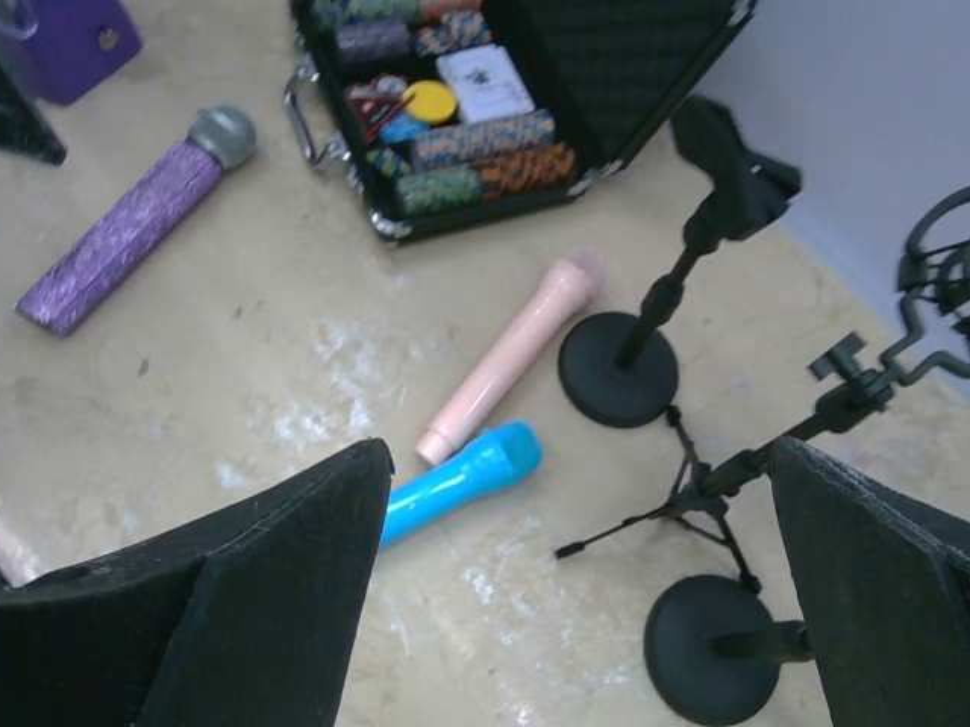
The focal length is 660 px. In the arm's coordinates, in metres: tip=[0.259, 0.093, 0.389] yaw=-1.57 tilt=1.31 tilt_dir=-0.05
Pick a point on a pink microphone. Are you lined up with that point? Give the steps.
Pink microphone: pixel (570, 283)
Spot straight below the gripper: (473, 651)
Error right in the image ≈ 0.056 m
Error up in the image ≈ 0.290 m
Image right, in the arm's axes = (cos(yaw), sin(yaw)) = (cos(-1.57), sin(-1.57)) = (0.001, -1.000)
Image up, in the arm's axes = (-sin(yaw), cos(yaw)) = (1.000, 0.001)
Move = error right * image right + error up * image up = 0.056 * (0.001, -1.000) + 0.290 * (1.000, 0.001) = (0.290, -0.056) m
New position = tip + move = (0.259, 0.093) + (0.290, -0.056) = (0.549, 0.037) m
Distance to move = sqrt(0.290^2 + (-0.056)^2) = 0.295 m
Lined up (within 0.02 m)? 0.295 >= 0.02, so no
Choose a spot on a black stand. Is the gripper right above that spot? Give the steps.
Black stand: pixel (619, 367)
Spot straight below the gripper: (473, 651)
Error right in the image ≈ 0.105 m
Error up in the image ≈ 0.230 m
Image right, in the arm's axes = (cos(yaw), sin(yaw)) = (cos(-1.57), sin(-1.57)) = (0.001, -1.000)
Image up, in the arm's axes = (-sin(yaw), cos(yaw)) = (1.000, 0.001)
Move = error right * image right + error up * image up = 0.105 * (0.001, -1.000) + 0.230 * (1.000, 0.001) = (0.230, -0.105) m
New position = tip + move = (0.259, 0.093) + (0.230, -0.105) = (0.489, -0.012) m
Distance to move = sqrt(0.230^2 + (-0.105)^2) = 0.253 m
Lined up (within 0.02 m)? 0.253 >= 0.02, so no
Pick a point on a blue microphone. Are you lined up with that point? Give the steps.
Blue microphone: pixel (499, 458)
Spot straight below the gripper: (473, 651)
Error right in the image ≈ 0.005 m
Error up in the image ≈ 0.130 m
Image right, in the arm's axes = (cos(yaw), sin(yaw)) = (cos(-1.57), sin(-1.57)) = (0.001, -1.000)
Image up, in the arm's axes = (-sin(yaw), cos(yaw)) = (1.000, 0.001)
Move = error right * image right + error up * image up = 0.005 * (0.001, -1.000) + 0.130 * (1.000, 0.001) = (0.130, -0.005) m
New position = tip + move = (0.259, 0.093) + (0.130, -0.005) = (0.389, 0.088) m
Distance to move = sqrt(0.130^2 + (-0.005)^2) = 0.130 m
Lined up (within 0.02 m)? 0.130 >= 0.02, so no
